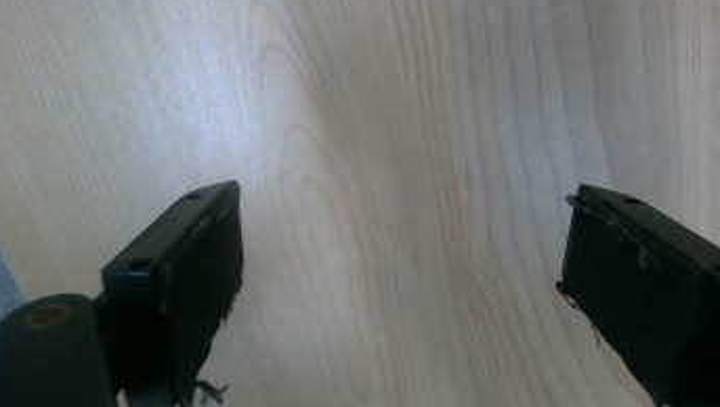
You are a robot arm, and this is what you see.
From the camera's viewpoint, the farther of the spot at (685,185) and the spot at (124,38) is the spot at (685,185).
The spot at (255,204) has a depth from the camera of 7.0 in.
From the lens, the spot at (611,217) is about 3.4 in away.
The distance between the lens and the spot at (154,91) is 6.4 in.
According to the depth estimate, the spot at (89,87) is 6.3 in from the camera.
